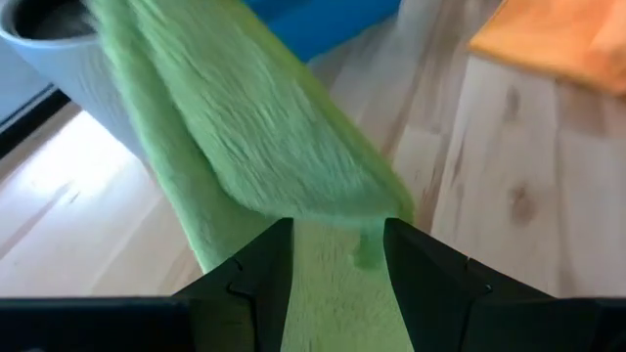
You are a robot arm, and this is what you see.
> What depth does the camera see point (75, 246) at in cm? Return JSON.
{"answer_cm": 25.1}
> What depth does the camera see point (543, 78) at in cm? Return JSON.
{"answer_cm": 33.9}
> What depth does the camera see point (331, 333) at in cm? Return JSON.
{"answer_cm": 20.4}
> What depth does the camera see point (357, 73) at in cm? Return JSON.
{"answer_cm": 36.0}
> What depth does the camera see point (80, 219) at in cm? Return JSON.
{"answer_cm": 26.7}
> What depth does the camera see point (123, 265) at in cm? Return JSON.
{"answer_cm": 24.0}
